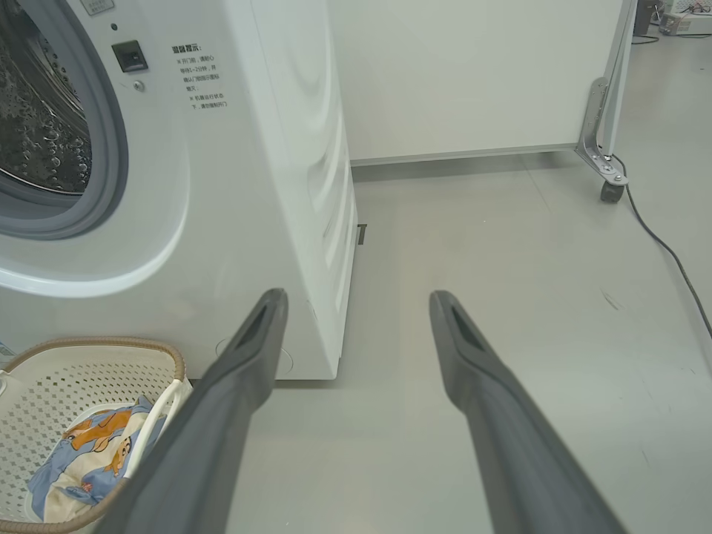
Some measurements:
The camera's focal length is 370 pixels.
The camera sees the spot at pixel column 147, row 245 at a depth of 41 centimeters.
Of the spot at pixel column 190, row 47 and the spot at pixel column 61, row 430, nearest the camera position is the spot at pixel column 190, row 47.
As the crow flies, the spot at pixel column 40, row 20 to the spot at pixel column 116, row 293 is 28 centimeters.
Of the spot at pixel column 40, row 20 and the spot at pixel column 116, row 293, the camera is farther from the spot at pixel column 116, row 293.
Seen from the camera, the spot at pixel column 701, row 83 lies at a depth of 144 centimeters.
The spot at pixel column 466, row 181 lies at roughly 105 centimeters from the camera.
